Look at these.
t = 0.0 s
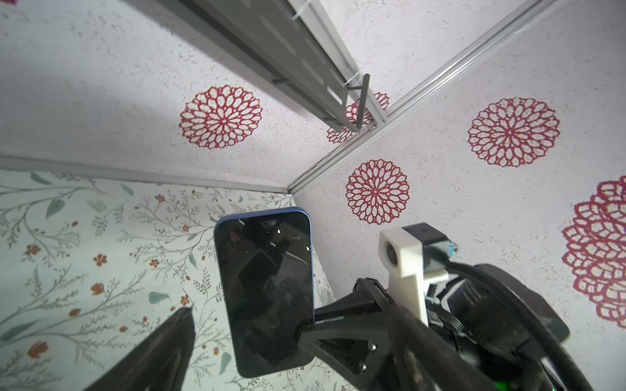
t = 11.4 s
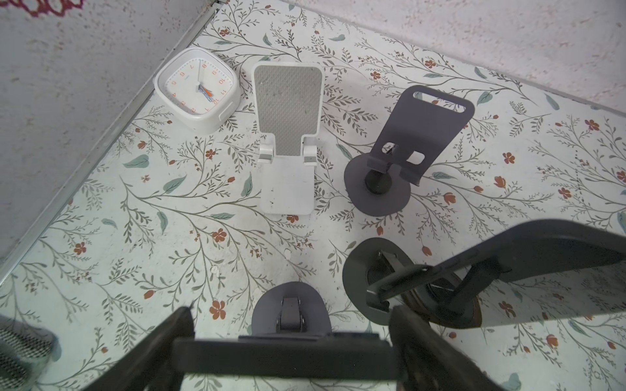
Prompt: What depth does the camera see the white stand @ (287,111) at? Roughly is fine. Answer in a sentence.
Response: The camera is separated from the white stand @ (287,111) by 213 mm.

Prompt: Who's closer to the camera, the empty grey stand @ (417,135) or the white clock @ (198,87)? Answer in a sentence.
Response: For the empty grey stand @ (417,135) versus the white clock @ (198,87), closer to the camera is the empty grey stand.

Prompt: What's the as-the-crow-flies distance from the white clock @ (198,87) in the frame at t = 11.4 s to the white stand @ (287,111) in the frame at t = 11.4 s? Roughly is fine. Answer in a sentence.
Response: The white clock @ (198,87) in the frame at t = 11.4 s and the white stand @ (287,111) in the frame at t = 11.4 s sit about 152 mm from each other.

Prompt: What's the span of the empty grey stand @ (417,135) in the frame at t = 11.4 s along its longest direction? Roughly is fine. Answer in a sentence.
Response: At its longest, the empty grey stand @ (417,135) in the frame at t = 11.4 s measures roughly 142 mm.

